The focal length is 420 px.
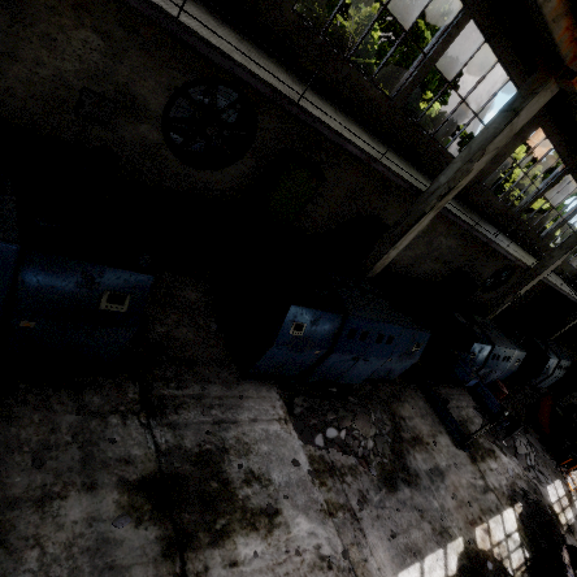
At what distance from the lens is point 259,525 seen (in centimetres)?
591

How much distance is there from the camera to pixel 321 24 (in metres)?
21.6

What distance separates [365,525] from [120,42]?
32.8 ft

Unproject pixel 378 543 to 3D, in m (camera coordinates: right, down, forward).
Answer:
(1.62, 4.58, 6.91)

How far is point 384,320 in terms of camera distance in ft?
30.0

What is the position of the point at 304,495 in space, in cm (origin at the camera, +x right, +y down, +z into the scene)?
(29, 354, 677)

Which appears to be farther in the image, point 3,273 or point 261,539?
point 261,539

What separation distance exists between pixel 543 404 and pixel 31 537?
1781 centimetres

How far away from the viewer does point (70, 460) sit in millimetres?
5187

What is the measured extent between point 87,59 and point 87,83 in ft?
1.47

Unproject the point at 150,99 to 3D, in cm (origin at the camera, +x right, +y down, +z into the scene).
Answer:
(-284, -389, 946)

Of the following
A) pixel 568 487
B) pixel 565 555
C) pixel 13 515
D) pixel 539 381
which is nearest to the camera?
pixel 13 515

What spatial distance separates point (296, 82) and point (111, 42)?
11.7ft

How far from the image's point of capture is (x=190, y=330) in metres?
8.06

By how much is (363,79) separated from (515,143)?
23.5 feet

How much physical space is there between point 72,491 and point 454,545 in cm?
739

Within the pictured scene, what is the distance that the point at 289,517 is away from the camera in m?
6.29

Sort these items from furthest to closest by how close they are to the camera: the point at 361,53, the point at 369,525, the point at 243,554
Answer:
1. the point at 361,53
2. the point at 369,525
3. the point at 243,554

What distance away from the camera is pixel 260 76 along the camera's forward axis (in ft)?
23.9

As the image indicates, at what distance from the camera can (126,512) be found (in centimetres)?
508

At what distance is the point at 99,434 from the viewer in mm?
5621

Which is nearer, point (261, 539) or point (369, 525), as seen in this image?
point (261, 539)

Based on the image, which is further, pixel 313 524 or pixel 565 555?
pixel 565 555
